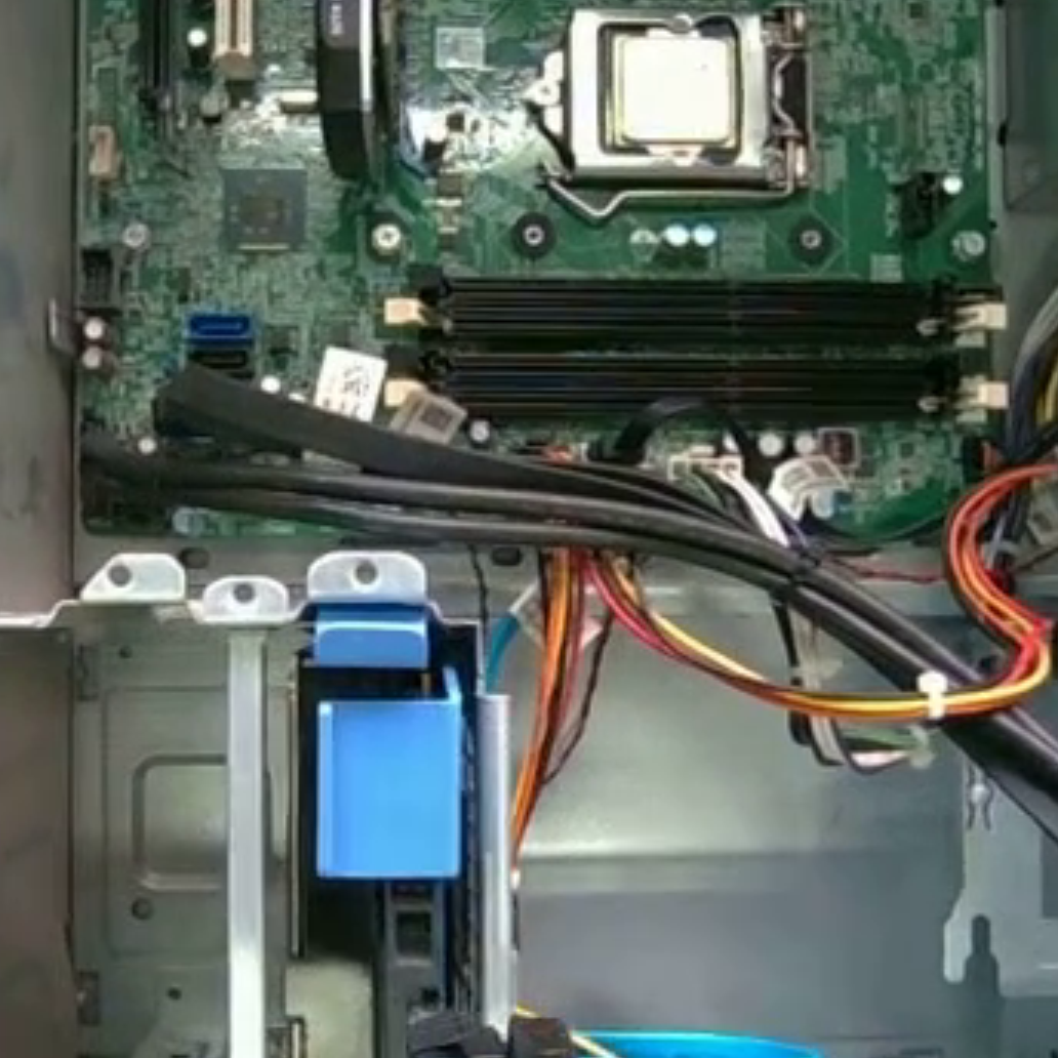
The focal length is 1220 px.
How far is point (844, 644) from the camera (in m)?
0.260
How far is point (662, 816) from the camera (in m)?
0.337
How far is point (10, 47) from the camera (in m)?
0.267
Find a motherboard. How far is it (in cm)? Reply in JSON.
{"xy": [502, 139], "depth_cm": 32.3}
